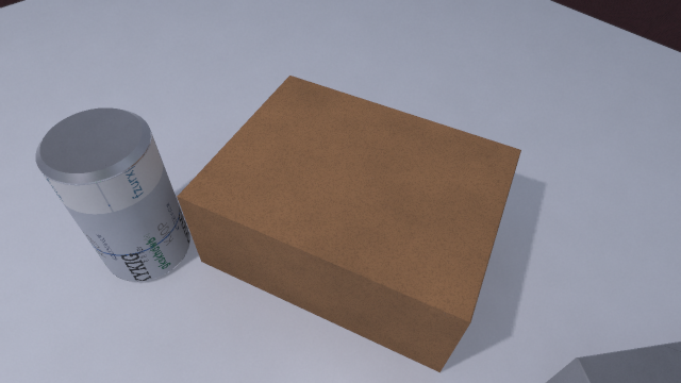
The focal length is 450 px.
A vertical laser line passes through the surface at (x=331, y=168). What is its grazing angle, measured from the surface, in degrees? Around 90 deg
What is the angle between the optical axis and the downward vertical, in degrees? Around 40 deg
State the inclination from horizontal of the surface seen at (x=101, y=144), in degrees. Around 0 deg
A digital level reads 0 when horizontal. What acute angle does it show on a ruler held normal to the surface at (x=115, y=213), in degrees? Around 0 deg
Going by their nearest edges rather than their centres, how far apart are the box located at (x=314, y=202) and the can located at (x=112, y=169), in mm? Around 13 millimetres
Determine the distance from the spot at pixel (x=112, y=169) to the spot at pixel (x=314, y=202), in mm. Around 122 millimetres
